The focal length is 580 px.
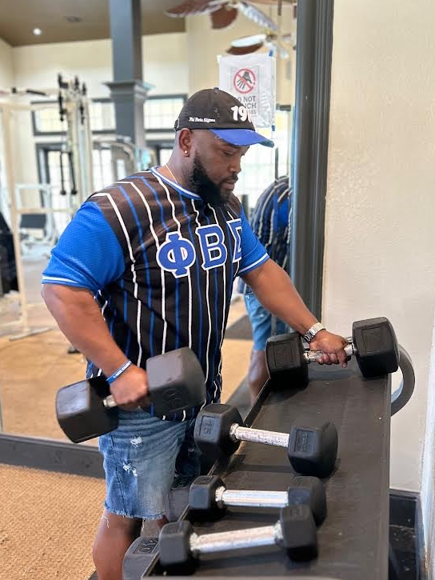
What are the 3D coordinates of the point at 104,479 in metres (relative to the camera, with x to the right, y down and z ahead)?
(-0.53, 0.88, 2.66)

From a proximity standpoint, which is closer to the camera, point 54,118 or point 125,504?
point 125,504

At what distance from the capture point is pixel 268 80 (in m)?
2.25

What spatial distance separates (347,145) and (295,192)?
231mm

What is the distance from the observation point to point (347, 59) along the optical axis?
192 centimetres

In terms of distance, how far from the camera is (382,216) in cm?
198

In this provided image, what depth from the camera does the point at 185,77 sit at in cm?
1002

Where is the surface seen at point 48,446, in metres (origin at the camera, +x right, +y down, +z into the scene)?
(-0.81, 0.75, 2.74)

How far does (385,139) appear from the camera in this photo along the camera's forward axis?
1.93 meters

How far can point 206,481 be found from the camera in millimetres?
934

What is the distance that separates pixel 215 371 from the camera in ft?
5.22

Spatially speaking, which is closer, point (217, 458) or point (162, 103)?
point (217, 458)

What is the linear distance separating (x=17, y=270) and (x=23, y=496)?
3068 millimetres

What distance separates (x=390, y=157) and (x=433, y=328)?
60cm

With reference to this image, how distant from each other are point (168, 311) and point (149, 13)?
8638 mm

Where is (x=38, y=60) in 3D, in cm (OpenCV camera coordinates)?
(-338, -433, 1121)

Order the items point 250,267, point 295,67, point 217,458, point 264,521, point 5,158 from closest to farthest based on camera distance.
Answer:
point 264,521, point 217,458, point 250,267, point 295,67, point 5,158

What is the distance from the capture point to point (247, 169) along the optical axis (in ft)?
8.27

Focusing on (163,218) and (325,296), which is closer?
(163,218)

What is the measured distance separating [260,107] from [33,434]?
205 cm

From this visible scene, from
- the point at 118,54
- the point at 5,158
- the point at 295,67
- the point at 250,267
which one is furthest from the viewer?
the point at 118,54

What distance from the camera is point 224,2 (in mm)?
5305

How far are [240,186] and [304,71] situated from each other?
61 centimetres
